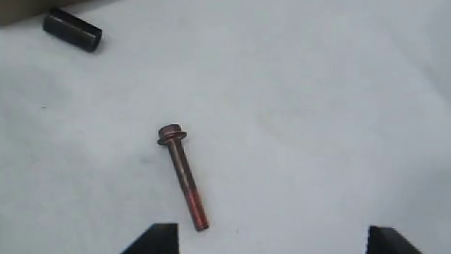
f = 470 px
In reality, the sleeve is 1.7cm wide.
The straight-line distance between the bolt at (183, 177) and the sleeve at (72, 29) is 12.3cm.
